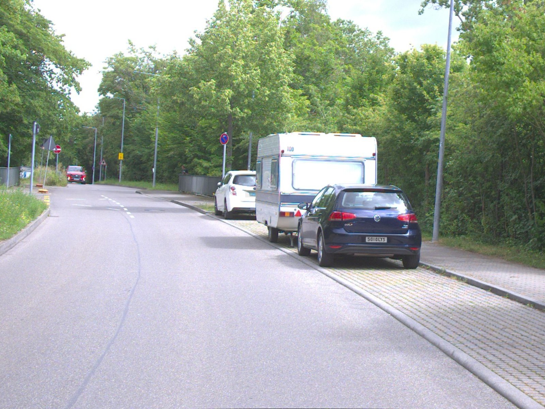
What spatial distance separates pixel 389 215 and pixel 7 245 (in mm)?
7268

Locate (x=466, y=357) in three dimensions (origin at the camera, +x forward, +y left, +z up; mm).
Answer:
(10124, -1689, -1319)

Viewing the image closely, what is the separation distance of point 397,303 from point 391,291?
5.11 ft

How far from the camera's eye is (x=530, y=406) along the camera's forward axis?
801cm

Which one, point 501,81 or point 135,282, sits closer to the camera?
point 135,282

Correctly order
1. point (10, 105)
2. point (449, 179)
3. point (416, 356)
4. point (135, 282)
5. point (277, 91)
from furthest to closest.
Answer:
point (10, 105), point (277, 91), point (449, 179), point (135, 282), point (416, 356)

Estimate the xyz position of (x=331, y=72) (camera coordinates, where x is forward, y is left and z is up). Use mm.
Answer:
(61805, -3148, 6945)

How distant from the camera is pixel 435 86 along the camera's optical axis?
3096cm

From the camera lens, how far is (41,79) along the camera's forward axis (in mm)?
67438

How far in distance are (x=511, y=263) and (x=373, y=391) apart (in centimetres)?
1351

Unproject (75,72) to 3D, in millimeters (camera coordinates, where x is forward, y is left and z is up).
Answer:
(67826, 11438, 7583)

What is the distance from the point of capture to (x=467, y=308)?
14.3 meters

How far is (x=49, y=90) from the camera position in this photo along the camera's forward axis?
6507 cm

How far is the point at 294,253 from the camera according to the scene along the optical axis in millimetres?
24116

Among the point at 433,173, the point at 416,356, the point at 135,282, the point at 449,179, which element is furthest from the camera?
the point at 433,173

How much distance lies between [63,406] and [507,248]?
18564 mm

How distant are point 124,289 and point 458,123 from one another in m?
14.7

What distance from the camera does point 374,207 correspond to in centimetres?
1976

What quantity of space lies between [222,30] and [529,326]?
32.4 m

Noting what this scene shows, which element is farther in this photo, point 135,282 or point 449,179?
point 449,179

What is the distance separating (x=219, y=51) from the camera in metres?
47.2

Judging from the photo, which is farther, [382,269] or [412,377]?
[382,269]

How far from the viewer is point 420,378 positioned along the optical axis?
30.3ft
